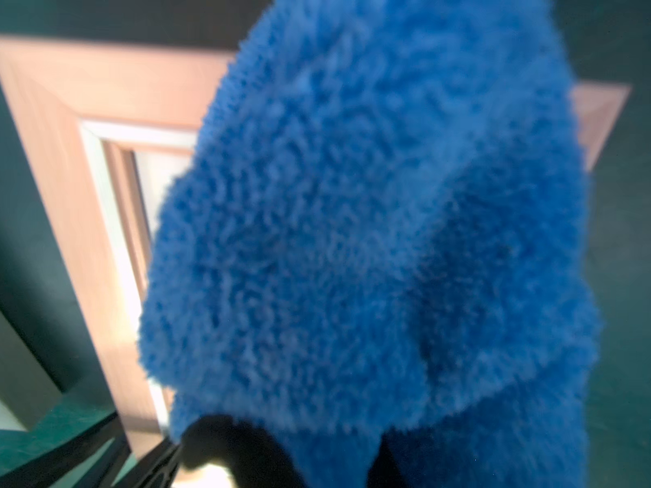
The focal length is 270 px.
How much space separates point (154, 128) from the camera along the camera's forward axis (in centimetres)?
8.1

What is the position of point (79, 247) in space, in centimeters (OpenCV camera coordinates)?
(-8.6, 0.1, 9.2)

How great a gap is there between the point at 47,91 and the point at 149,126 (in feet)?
0.086

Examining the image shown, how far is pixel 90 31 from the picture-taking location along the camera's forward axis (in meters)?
0.081

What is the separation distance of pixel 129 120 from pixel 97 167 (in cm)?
1.7

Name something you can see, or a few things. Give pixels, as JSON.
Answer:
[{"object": "cloth", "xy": [370, 233]}]

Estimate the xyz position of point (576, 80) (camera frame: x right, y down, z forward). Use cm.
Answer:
(6.5, -4.0, 7.3)

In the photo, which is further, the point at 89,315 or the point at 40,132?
the point at 89,315

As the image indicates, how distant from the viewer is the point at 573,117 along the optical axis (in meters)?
0.066

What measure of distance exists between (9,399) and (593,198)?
0.281 m

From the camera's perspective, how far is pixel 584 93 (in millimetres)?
69

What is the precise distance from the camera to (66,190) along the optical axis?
8.3 centimetres

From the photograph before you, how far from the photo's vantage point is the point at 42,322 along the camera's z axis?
0.458 ft

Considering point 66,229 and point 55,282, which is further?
point 55,282

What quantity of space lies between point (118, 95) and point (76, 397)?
19.0 cm

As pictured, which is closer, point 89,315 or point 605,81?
point 605,81

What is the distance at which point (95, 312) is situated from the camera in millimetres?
104

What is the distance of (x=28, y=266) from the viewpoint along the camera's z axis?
4.83 inches
